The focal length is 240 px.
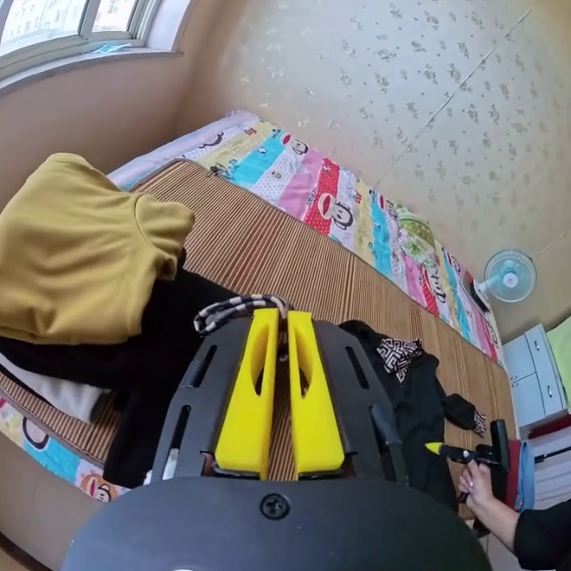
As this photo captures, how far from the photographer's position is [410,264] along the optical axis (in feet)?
3.630

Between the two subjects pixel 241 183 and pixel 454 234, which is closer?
pixel 241 183

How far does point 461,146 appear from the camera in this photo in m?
1.067

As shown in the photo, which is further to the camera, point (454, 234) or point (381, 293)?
point (454, 234)

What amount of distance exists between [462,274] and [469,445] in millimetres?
1211

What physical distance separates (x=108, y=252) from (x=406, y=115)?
1.498 metres

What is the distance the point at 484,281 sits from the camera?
1387 millimetres

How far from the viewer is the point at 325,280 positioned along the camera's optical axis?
71.3 cm

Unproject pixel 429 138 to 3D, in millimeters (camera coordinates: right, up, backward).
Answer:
(798, 851, -1114)

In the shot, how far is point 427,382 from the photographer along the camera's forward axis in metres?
0.654

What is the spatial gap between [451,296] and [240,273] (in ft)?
3.817

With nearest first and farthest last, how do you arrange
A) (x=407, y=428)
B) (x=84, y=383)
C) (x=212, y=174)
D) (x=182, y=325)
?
1. (x=84, y=383)
2. (x=182, y=325)
3. (x=407, y=428)
4. (x=212, y=174)

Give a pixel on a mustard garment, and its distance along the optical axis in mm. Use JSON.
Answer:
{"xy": [72, 255], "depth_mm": 218}

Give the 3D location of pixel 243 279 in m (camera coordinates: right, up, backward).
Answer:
(-0.101, 0.017, -0.583)

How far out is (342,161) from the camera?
1364 mm

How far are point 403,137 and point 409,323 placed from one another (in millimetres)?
1060

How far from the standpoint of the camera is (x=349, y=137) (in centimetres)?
125.8

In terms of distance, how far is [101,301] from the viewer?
0.213 meters
